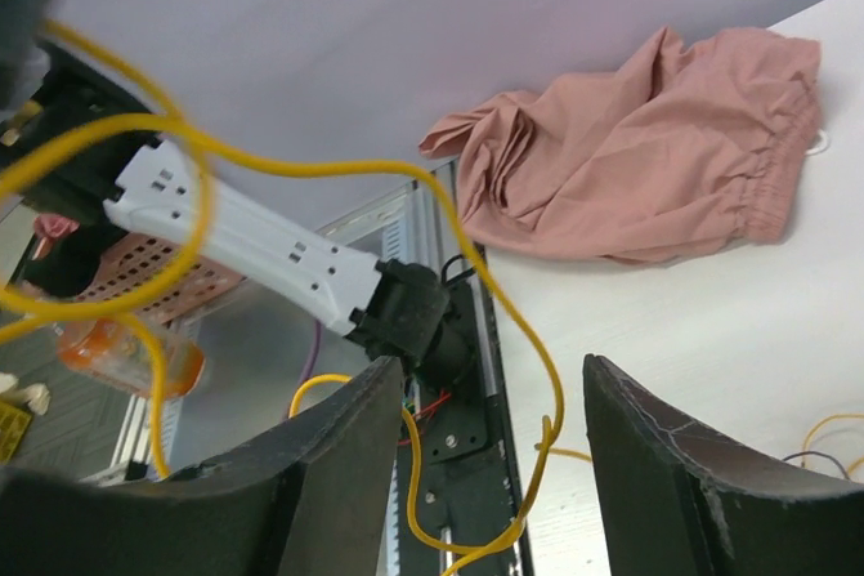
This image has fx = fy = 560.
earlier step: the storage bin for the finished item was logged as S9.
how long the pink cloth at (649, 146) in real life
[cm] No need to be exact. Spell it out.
forty-two centimetres
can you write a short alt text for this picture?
a wrist camera view of a robot workspace with a white arm, a looping yellow cable and some crumpled fabric on a white surface.
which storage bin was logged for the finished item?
the finished item's storage bin was logged as S9.
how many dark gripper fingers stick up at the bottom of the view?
two
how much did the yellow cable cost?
i can't tell the cable's price from a photo.
